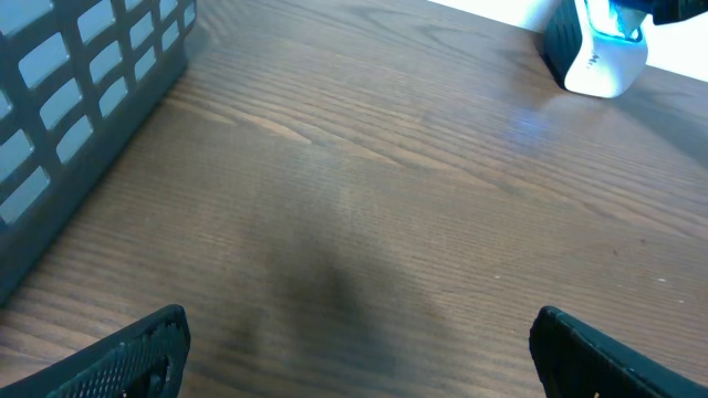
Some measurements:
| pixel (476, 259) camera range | 0.25 metres |
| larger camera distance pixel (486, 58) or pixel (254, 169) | pixel (486, 58) |
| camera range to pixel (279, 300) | 0.20 metres |
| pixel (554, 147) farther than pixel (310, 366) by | 0.17 metres |
